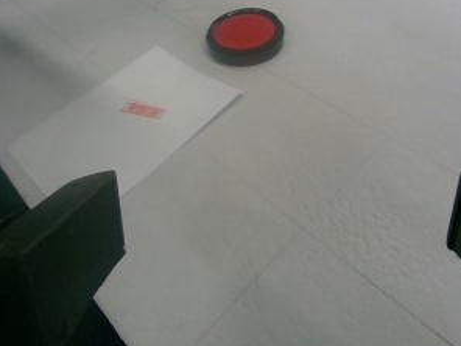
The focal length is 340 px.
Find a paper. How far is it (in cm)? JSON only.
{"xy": [123, 128], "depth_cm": 25.7}
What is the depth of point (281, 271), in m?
0.18
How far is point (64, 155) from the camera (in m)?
0.24
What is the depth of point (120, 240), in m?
0.09
